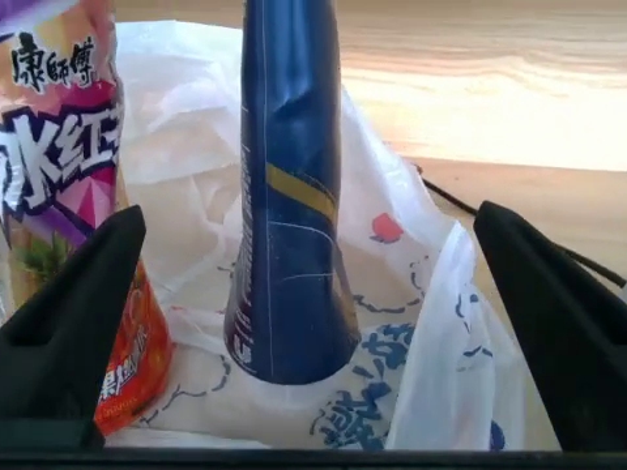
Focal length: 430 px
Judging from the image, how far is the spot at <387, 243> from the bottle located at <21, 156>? I get 19.5cm.
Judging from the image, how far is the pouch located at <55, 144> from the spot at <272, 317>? I get 8.4cm.
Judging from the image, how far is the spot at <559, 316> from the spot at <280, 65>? I get 8.3cm.
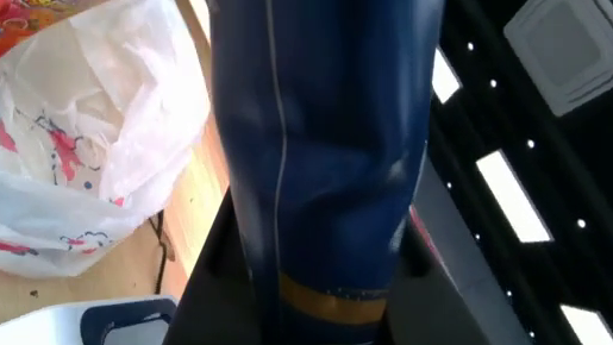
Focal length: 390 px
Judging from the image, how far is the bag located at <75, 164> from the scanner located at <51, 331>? I get 22.7cm.
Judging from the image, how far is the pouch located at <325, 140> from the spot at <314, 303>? I get 2.9cm.
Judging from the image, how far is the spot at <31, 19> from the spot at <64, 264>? I get 15.6cm.
